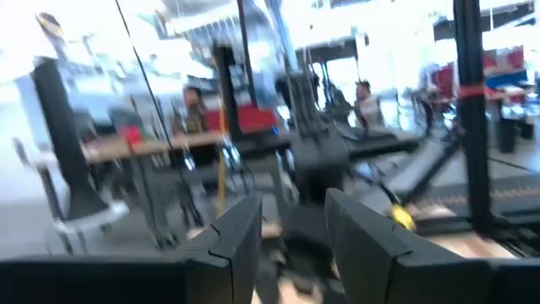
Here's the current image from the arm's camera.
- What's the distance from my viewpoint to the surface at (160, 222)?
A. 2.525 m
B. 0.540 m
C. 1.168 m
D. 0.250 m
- A
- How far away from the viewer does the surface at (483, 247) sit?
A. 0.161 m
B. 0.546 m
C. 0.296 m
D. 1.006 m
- B
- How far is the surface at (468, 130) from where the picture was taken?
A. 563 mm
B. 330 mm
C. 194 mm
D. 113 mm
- A
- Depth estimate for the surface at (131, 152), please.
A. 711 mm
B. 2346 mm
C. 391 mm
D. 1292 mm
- B
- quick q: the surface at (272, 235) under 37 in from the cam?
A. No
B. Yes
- B
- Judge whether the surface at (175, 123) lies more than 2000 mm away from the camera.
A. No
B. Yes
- B
